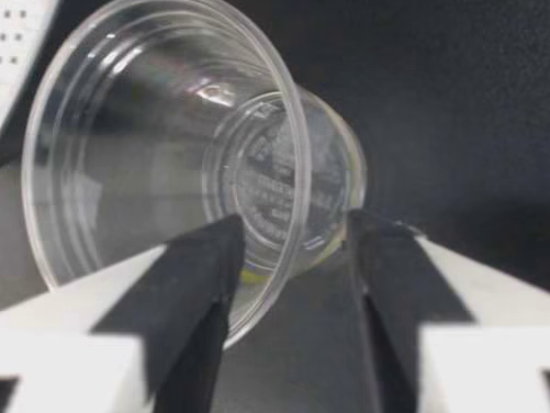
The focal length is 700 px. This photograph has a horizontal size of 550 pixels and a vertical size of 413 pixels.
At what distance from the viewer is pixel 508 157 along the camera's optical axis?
19.4 centimetres

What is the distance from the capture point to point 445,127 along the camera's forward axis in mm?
204

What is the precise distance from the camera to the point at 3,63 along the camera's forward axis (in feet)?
0.891

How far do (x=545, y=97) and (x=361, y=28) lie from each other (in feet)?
0.197

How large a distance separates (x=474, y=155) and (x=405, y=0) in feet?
0.170

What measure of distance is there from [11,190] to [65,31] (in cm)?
7.8

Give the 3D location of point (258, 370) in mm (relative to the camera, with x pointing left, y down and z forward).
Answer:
(6, 56, 235)

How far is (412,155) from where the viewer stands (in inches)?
8.23

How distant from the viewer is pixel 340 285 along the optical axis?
22.0 centimetres

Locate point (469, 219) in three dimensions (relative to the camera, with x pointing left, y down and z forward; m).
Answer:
(-0.055, 0.004, 0.200)

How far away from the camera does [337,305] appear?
0.220 metres

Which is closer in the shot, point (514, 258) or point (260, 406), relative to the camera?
point (514, 258)

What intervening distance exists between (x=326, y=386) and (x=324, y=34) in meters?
0.112

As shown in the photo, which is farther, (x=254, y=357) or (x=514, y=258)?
(x=254, y=357)

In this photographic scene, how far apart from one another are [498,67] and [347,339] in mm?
92

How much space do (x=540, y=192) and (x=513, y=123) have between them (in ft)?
0.068

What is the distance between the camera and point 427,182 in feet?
0.677

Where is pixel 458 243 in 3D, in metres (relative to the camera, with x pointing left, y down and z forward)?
(-0.053, 0.011, 0.201)

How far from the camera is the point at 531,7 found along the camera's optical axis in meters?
0.193

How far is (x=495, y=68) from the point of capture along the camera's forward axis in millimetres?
197
